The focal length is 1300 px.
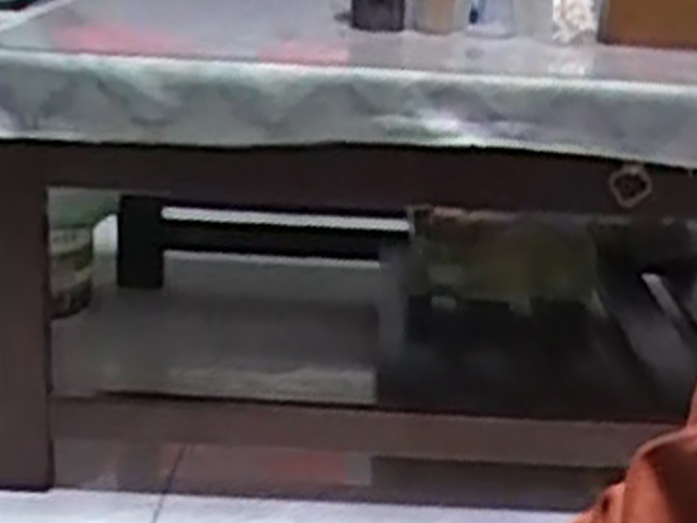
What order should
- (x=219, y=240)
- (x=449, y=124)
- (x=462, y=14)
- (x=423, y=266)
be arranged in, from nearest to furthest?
(x=449, y=124) < (x=462, y=14) < (x=423, y=266) < (x=219, y=240)

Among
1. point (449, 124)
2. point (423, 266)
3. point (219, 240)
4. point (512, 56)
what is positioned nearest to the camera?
point (449, 124)

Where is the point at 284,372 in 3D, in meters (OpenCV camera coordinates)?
(-0.124, 0.218, 2.559)

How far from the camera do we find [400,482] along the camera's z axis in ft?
4.995

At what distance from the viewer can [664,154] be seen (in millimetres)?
1351

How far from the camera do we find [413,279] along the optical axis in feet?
6.337

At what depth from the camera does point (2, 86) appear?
54.46 inches

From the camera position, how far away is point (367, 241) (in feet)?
8.041

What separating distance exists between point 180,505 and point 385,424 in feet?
0.824

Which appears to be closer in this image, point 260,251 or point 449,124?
point 449,124

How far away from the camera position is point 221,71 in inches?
53.60

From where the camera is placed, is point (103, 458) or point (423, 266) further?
point (423, 266)

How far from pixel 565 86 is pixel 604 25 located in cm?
23.0

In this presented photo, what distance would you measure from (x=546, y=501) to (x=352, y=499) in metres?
0.235

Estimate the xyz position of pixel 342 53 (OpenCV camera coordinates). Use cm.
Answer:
(-0.7, -24.9, 155.7)

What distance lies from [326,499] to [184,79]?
0.498 meters

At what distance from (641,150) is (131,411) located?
0.624 meters

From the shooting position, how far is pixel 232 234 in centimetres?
227.0

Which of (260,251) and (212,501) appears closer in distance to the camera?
(212,501)

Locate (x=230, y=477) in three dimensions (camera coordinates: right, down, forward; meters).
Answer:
(-0.135, 0.248, 1.504)

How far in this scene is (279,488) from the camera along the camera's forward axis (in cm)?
153.3

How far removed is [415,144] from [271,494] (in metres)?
0.444

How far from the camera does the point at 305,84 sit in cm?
136.8
